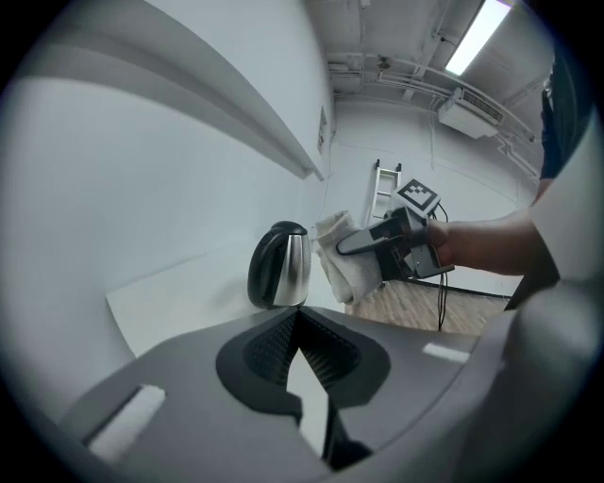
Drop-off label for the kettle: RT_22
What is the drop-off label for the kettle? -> RT_22
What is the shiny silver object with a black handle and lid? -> a kettle
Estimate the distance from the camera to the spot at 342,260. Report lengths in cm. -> 21.6 cm
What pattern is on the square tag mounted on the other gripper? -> black and white checkered squares
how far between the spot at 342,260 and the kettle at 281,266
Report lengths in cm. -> 14.8 cm
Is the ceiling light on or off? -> on
